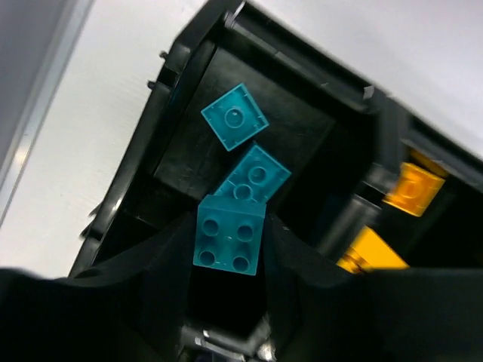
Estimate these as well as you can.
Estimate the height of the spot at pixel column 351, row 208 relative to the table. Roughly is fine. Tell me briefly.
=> Its height is 8 centimetres.
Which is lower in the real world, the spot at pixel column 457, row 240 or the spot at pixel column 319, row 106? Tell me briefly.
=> It's the spot at pixel column 319, row 106.
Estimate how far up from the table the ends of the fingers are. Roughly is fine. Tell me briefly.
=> The tips are 8 centimetres up.
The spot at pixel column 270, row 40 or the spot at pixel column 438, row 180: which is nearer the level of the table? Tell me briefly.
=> It's the spot at pixel column 438, row 180.
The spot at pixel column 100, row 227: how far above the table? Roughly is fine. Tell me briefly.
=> Its height is 9 centimetres.
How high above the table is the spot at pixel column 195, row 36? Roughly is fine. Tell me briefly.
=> Its height is 8 centimetres.
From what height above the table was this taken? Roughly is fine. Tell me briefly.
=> The camera is at 21 centimetres.
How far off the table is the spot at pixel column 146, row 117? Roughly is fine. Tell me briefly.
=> It's 8 centimetres up.
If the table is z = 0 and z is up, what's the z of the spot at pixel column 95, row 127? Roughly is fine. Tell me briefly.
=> Its height is 0 centimetres.
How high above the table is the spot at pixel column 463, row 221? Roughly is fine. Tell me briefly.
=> It's 2 centimetres up.
